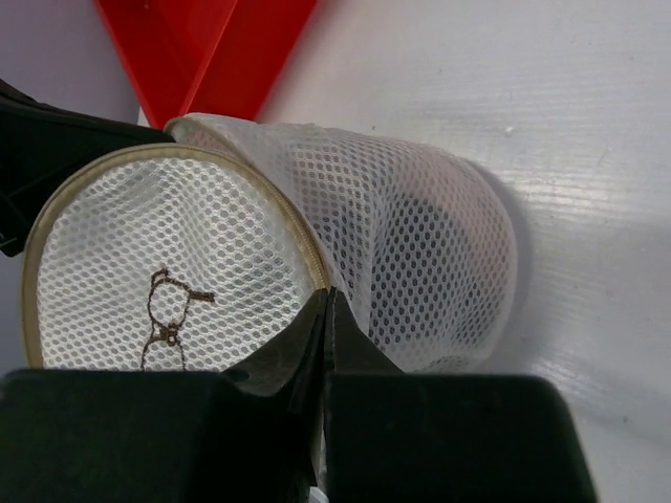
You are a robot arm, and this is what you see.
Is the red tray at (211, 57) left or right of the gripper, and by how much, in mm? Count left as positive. 110
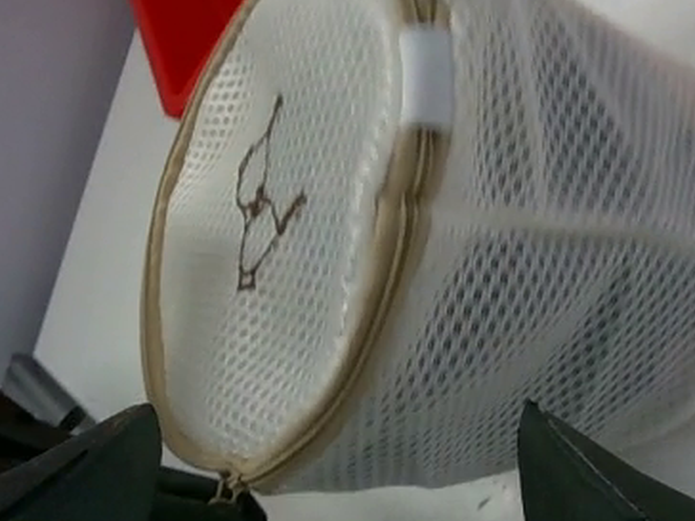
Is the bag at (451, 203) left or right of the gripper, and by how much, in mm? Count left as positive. -24
